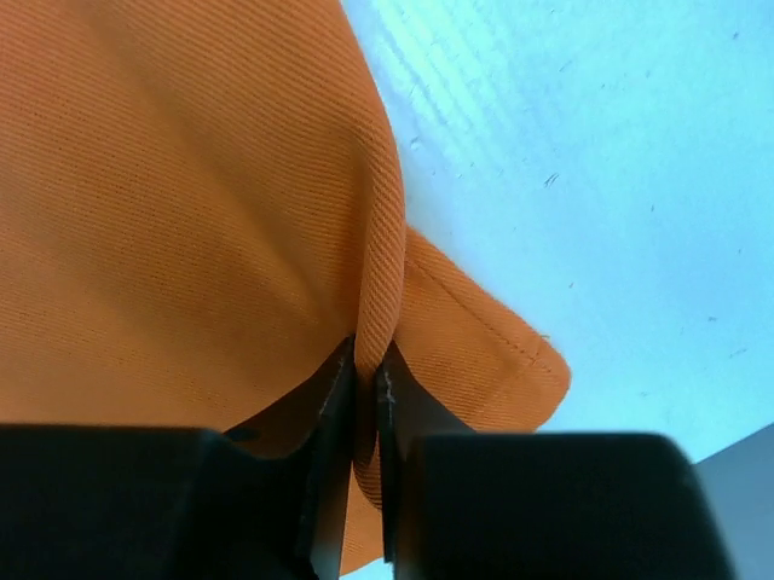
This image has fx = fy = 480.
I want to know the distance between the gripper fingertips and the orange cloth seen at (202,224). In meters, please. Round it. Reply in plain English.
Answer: I estimate 0.06 meters.
